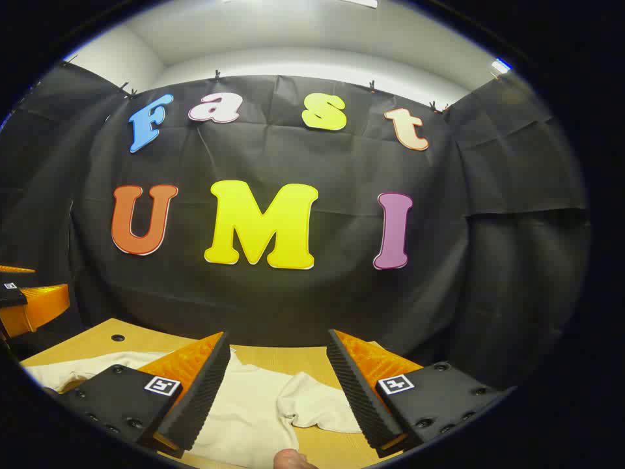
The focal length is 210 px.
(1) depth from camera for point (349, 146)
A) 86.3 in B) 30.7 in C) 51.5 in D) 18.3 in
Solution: B
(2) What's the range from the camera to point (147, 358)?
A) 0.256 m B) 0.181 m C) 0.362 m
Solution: C
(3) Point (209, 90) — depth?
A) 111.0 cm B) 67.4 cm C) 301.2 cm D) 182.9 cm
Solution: B
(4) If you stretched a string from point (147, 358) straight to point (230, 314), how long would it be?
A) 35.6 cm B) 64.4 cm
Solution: A
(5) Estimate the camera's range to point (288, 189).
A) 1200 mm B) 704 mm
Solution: B
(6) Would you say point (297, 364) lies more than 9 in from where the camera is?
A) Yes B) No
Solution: A
